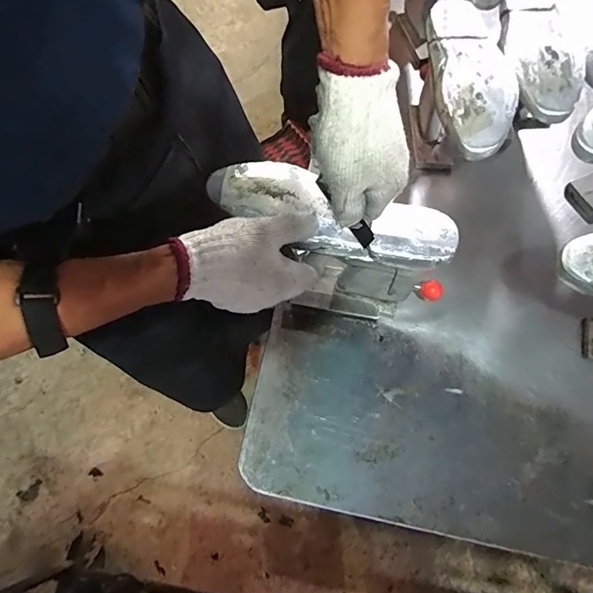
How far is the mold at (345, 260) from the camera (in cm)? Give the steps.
Edges: (207, 183), (451, 259)
Physical span ≈ 30.9 cm
Span in pixels = sqrt((451 - 207)^2 + (259 - 183)^2) = 256 px
Focal length ≈ 420 px
Depth = focal length * physical span / span in pixels = 420 * 30.9 / 256 = 50.7 cm
